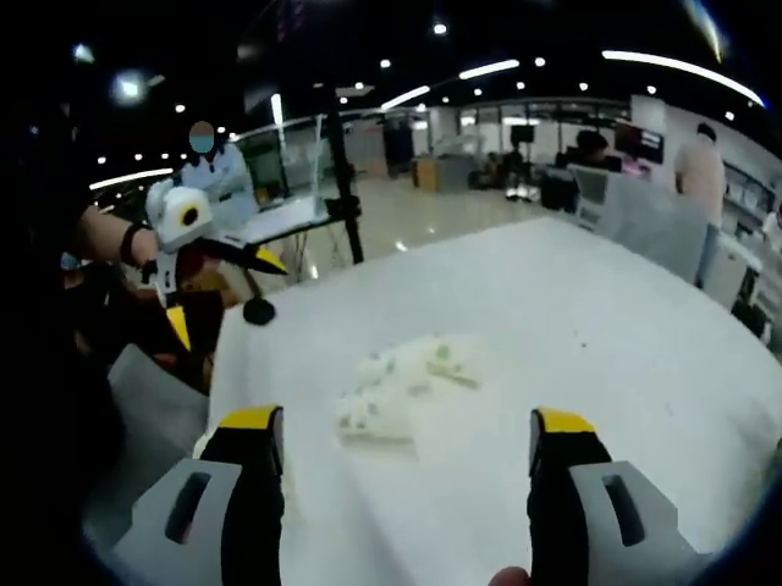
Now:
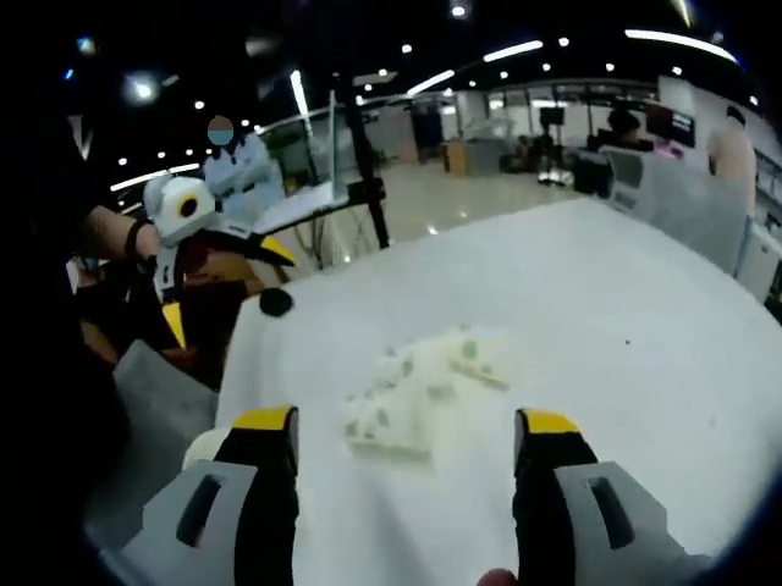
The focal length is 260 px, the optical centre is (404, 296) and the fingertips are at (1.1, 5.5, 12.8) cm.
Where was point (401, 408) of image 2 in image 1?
[387, 402]
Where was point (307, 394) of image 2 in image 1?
[296, 396]
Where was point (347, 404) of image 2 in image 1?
[340, 400]
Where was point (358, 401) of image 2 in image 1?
[349, 397]
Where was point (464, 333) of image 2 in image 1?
[439, 339]
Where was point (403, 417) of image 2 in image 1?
[390, 410]
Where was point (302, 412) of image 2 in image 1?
[286, 411]
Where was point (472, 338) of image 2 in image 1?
[445, 343]
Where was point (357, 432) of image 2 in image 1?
[350, 424]
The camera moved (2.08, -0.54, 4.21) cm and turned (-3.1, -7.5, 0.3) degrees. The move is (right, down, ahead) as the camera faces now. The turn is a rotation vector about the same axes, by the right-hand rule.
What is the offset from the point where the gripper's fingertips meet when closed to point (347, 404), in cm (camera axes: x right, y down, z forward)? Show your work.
Same point in image 1: (340, 400)
Lens distortion: small
Without the rotation = (340, 400) rotated by (3.1, 7.5, -0.3) degrees = (377, 382)
Shift in x = 377 - 347 = 30 px
Pixels from centre = 377 - 404 = -27 px
Depth = (focal length × move right - pixels from centre × move ahead) / shift = (260 × 2.08 - (-27) × 4.21) / 30 = (540.8 - (-113.67)) / 30 = 654.47 / 30 = 21.8 cm
Right of the camera ≈ -5.2 cm
Down from the camera ≈ 9.9 cm
From the fingertips = (right, down, depth) - fingertips = (-5.2, 9.9, 21.8) - (1.1, 5.5, 12.8) = (-6.3, 4.4, 9.0) cm
Between the fingers? no
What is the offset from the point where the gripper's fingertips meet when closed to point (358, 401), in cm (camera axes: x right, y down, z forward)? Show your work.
Same point in image 1: (349, 397)
Lens distortion: small
Without the rotation = (349, 397) rotated by (3.1, 7.5, -0.3) degrees = (385, 380)
Shift in x = 385 - 358 = 27 px
Pixels from centre = 385 - 404 = -19 px
Depth = (focal length × move right - pixels from centre × move ahead) / shift = (260 × 2.08 - (-19) × 4.21) / 27 = (540.8 - (-79.99)) / 27 = 620.79 / 27 = 23.0 cm
Right of the camera ≈ -4.3 cm
Down from the camera ≈ 9.9 cm
From the fingertips = (right, down, depth) - fingertips = (-4.3, 9.9, 23.0) - (1.1, 5.5, 12.8) = (-5.4, 4.4, 10.2) cm
Between the fingers? no
